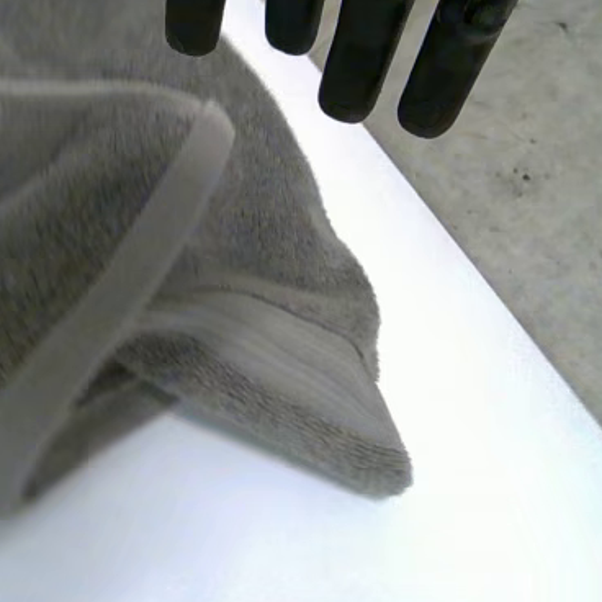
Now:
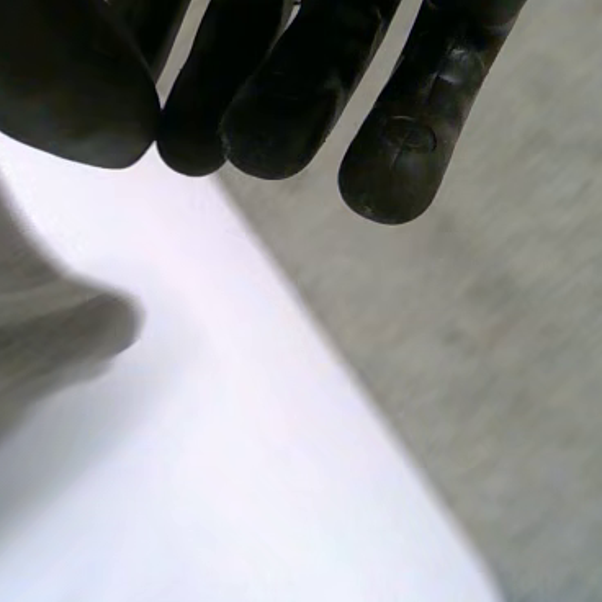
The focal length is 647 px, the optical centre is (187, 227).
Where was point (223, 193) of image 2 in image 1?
[423, 202]
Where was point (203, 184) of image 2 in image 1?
[402, 192]
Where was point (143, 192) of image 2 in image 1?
[345, 203]
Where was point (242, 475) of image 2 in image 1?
[516, 558]
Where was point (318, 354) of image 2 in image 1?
[555, 392]
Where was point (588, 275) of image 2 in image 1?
out of view
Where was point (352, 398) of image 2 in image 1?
out of view
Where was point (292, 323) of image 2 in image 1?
[521, 355]
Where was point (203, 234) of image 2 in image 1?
[413, 251]
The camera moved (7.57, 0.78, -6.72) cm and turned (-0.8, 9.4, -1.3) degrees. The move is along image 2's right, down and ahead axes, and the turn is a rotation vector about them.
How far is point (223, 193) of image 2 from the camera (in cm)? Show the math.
Match in image 1: (423, 202)
Lens distortion: small
With the camera's turn undone = (423, 202) rotated by (0.8, -9.4, 1.3) degrees = (309, 198)
Shift in x = 309 − 223 = 86 px
Pixels from centre = 309 − 187 = 122 px
Depth = (focal length × move right − pixels from centre × move ahead) / shift = (647 × 7.57 − 122 × (-6.72)) / 86 = (4897.79 − (-819.84)) / 86 = 5717.63 / 86 = 66.5 cm
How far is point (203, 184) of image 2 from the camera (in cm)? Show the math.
Match in image 1: (402, 192)
Lens distortion: small
With the camera's turn undone = (402, 192) rotated by (0.8, -9.4, 1.3) degrees = (290, 188)
Shift in x = 290 − 203 = 87 px
Pixels from centre = 290 − 187 = 103 px
Depth = (focal length × move right − pixels from centre × move ahead) / shift = (647 × 7.57 − 103 × (-6.72)) / 87 = (4897.79 − (-692.16)) / 87 = 5589.95 / 87 = 64.3 cm
